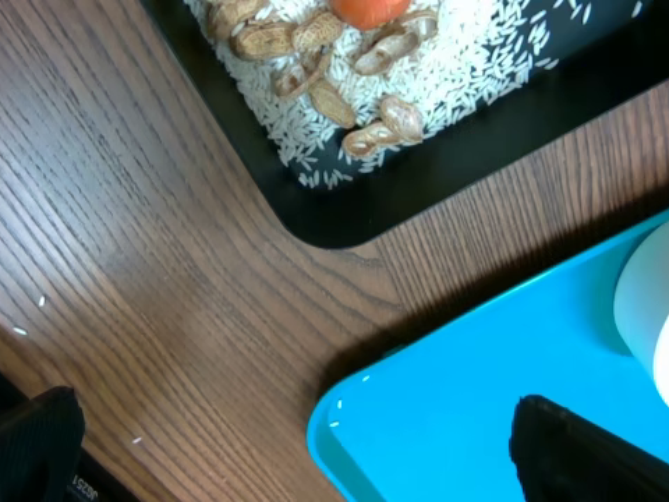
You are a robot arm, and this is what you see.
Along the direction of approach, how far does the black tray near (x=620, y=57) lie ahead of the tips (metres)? Looks like 0.117 m.
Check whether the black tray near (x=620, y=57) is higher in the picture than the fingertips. Yes.
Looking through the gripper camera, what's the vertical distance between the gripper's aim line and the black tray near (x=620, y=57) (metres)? 0.064 m up in the tool frame.
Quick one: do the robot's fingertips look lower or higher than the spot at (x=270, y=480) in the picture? The robot's fingertips are higher in the picture.
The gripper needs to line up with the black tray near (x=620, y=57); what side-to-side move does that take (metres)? It's 0.124 m right.
